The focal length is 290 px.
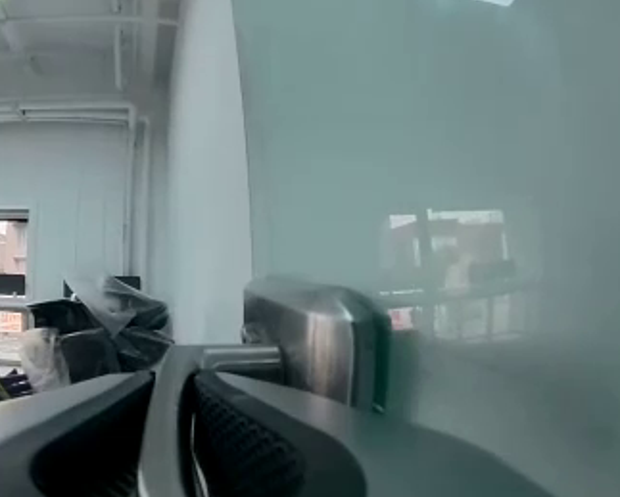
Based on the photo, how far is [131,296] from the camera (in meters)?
1.021

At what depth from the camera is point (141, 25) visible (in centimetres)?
206.1

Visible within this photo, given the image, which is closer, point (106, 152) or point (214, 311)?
point (214, 311)

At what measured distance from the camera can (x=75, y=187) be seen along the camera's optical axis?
96.40 inches

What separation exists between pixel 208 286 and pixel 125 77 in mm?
3265

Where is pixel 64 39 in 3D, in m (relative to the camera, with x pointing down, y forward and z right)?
(-2.449, 1.980, -2.485)

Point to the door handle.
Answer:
[313,334]

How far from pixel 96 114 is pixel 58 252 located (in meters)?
1.674

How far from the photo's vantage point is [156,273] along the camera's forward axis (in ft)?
9.381

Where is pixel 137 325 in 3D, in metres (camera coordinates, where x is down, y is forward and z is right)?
(0.349, 1.074, -0.711)

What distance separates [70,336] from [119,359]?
0.875 feet

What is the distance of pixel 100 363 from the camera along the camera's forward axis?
105.5 cm

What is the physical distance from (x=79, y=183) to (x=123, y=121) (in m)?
0.918

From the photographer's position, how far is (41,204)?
2.228 m

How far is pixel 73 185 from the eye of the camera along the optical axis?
7.999 feet

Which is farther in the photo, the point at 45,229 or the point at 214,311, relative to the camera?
the point at 45,229

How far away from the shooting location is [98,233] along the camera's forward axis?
256.4 cm

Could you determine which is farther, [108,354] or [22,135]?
[22,135]
